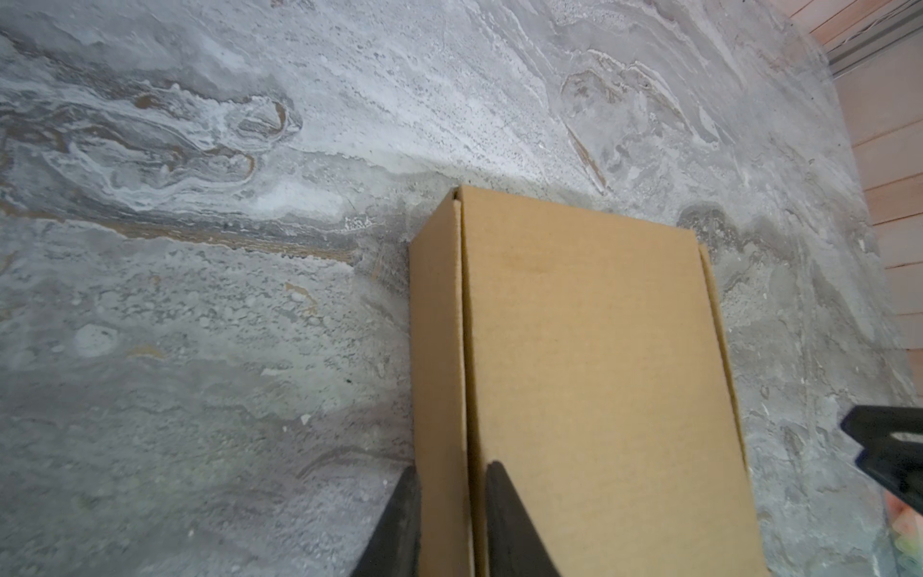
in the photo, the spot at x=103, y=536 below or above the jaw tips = below
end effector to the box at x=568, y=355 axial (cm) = 3.2
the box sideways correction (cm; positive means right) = 4.2
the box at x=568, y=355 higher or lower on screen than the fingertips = higher
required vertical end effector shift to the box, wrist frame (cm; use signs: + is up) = 1.7
